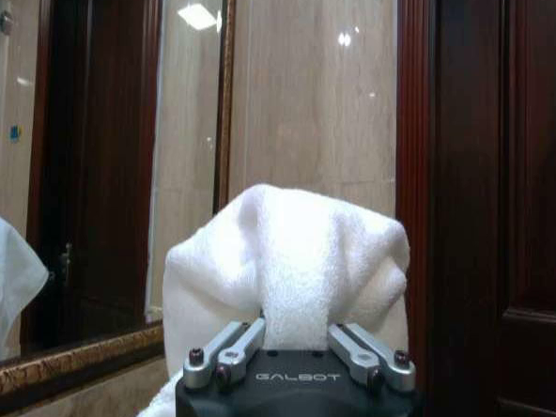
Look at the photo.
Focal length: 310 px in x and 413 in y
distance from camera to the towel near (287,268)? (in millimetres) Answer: Roughly 190 mm.
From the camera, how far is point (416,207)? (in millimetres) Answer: Roughly 579 mm.
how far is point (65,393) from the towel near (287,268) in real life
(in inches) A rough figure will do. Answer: Roughly 16 in.
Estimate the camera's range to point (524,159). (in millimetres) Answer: Roughly 600 mm.
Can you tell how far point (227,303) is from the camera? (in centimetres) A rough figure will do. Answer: Roughly 22 cm.
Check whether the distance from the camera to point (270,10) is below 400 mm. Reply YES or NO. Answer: NO.
